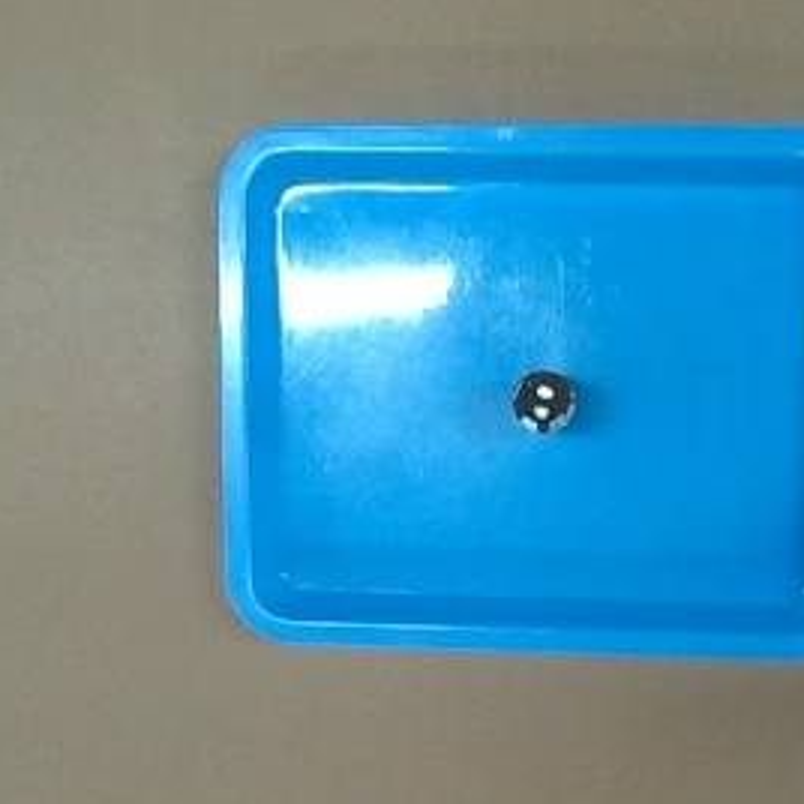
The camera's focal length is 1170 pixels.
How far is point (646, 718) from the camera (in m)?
0.636
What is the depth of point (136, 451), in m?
0.631
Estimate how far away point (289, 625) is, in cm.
61.0
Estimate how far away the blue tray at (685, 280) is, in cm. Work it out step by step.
Real span ≈ 26.0 cm
Opposite edges: (556, 127), (556, 649)
Apparent span = 649 - 127 = 522 px
Distance = focal length · real span / apparent span = 1170 · 26.0 / 522 = 58.3 cm
